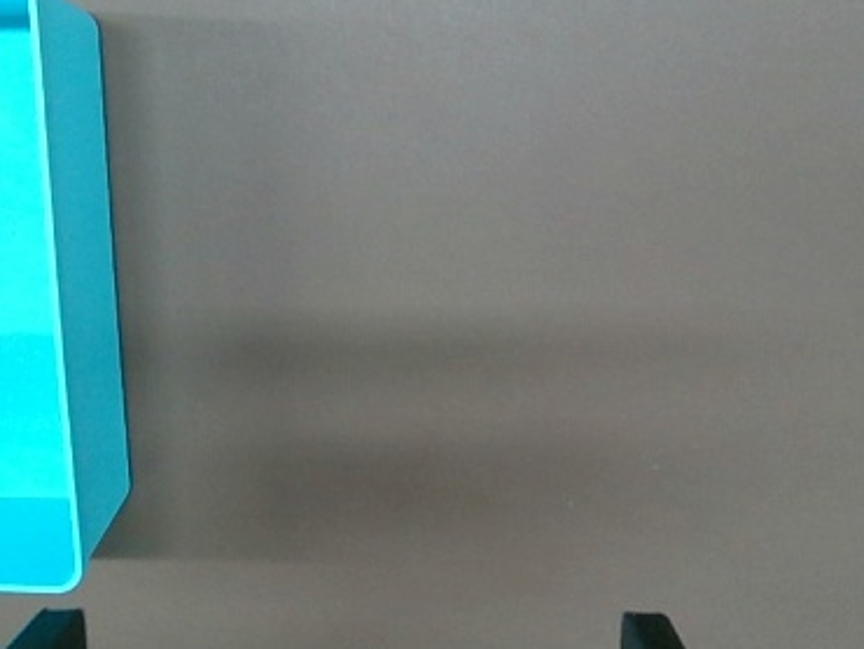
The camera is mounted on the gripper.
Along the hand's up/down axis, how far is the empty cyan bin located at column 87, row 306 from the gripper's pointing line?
The empty cyan bin located at column 87, row 306 is 24 mm up.

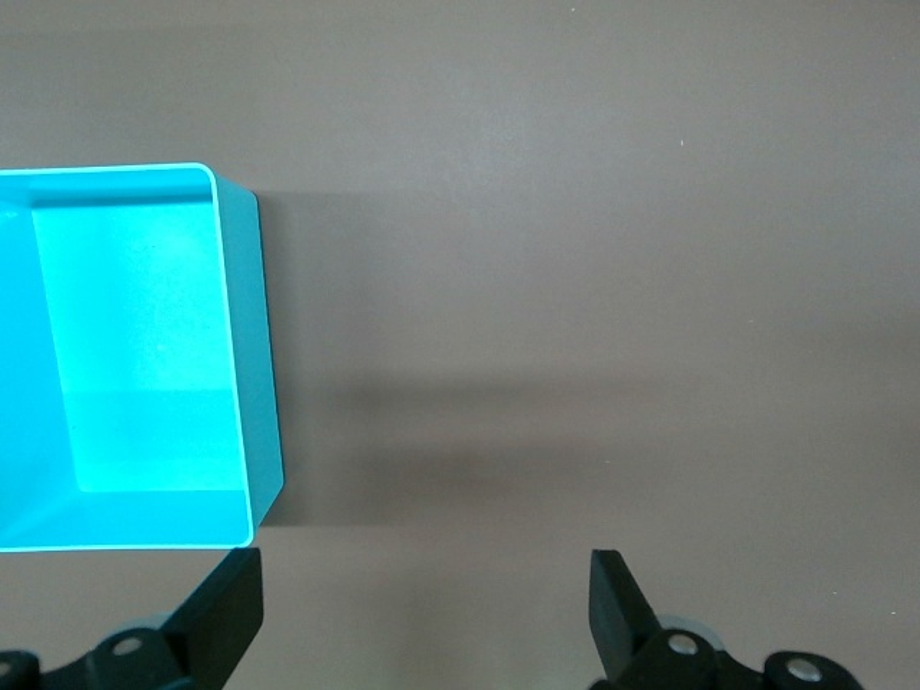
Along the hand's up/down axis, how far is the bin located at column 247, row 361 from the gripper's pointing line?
The bin located at column 247, row 361 is 24 mm up.

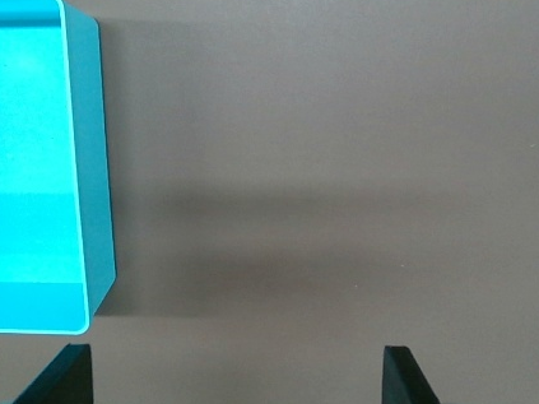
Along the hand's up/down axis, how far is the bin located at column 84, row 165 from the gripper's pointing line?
The bin located at column 84, row 165 is 39 mm up.

